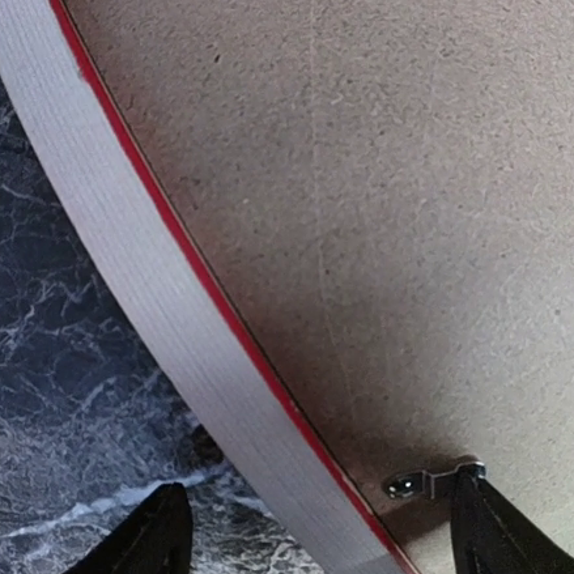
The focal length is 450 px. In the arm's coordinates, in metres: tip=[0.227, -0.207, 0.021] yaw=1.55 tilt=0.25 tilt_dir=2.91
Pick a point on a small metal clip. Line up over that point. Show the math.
Small metal clip: at (428, 483)
Spot straight below the gripper: (322, 505)
Gap right in the image ≈ 0.025 m
Gap up in the image ≈ 0.003 m
Image right, in the arm's axes = (cos(yaw), sin(yaw)) = (cos(1.55), sin(1.55)) = (0.021, 1.000)
Image up, in the arm's axes = (-sin(yaw), cos(yaw)) = (-1.000, 0.021)
Move = gap right × image right + gap up × image up = 0.025 × (0.021, 1.000) + 0.003 × (-1.000, 0.021) = (-0.002, 0.025) m
Goal = tip + move = (0.227, -0.207) + (-0.002, 0.025) = (0.225, -0.182) m
Distance to move = √((-0.002)² + 0.025²) = 0.025 m
Lined up to begin with (within 0.02 m)? 0.025 ≥ 0.02, so no
